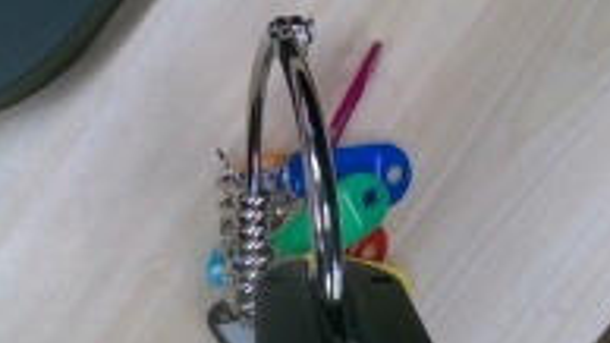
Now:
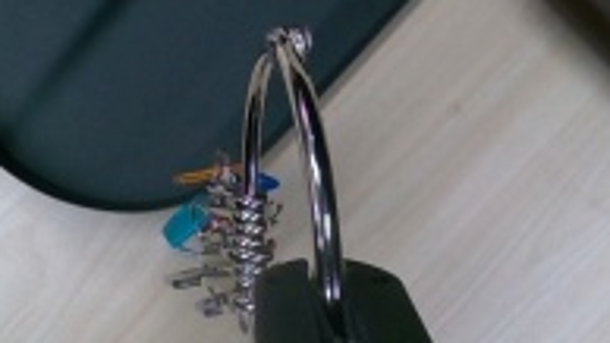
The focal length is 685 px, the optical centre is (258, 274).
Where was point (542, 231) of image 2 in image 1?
[521, 101]
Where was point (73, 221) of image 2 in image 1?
out of view
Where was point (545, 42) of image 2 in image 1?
out of view
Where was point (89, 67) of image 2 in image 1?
out of view
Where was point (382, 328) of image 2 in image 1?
on the gripper
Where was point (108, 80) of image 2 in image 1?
out of view
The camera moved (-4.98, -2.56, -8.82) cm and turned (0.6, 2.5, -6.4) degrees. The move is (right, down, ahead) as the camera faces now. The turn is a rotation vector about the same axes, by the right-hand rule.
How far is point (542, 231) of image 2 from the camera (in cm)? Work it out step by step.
In image 1: (521, 101)
Lens distortion: small
With the camera's turn undone = (521, 101) rotated by (-0.6, -2.5, 6.4) degrees = (504, 139)
Disparity in y = 139 − 231 = -92 px
Pixels from centre = 139 − 274 = -135 px
Depth = (focal length × move down − pixels from centre × move ahead) / disparity = (685 × (-2.56) − (-135) × (-8.82)) / (-92) = (-1753.6 − 1190.7) / (-92) = -2944.3 / (-92) = 32.0 cm
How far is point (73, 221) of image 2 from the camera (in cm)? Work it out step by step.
In image 1: out of view, so can't triangulate
Depth by eye ≈ 29.9 cm
